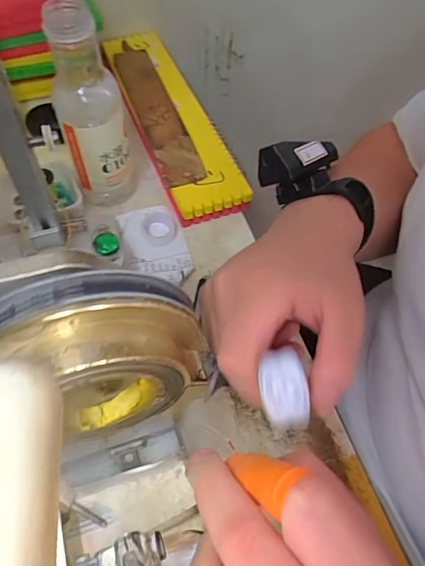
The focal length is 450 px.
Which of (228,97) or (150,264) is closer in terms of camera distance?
(150,264)

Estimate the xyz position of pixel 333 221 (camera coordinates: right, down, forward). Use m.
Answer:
(0.082, -0.041, 0.301)

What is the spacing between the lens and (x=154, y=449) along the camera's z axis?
32.8 cm

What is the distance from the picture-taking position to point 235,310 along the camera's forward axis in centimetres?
24.0

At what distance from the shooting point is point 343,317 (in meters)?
0.26

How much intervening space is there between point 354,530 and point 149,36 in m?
0.61

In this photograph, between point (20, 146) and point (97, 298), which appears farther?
point (20, 146)

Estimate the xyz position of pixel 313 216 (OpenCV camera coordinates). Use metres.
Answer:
(0.070, -0.046, 0.312)

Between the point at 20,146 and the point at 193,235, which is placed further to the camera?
the point at 193,235

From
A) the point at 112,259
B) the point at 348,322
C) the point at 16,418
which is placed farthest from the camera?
the point at 112,259

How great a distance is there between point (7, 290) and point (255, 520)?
0.444 feet

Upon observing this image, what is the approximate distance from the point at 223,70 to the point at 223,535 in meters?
0.69

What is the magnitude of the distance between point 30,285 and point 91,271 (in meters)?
0.03

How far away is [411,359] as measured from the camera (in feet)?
1.13

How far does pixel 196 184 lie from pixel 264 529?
375 millimetres

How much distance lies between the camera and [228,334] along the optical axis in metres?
0.24

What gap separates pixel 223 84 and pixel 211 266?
15.83 inches

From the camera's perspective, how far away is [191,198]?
0.46 m

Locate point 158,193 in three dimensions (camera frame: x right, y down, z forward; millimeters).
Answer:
(-60, -100, 501)

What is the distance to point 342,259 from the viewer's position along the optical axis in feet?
0.93

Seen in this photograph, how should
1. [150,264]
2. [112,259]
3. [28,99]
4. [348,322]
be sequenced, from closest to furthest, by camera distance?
1. [348,322]
2. [112,259]
3. [150,264]
4. [28,99]

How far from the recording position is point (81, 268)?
19.9cm

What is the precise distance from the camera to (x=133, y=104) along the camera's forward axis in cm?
51.0
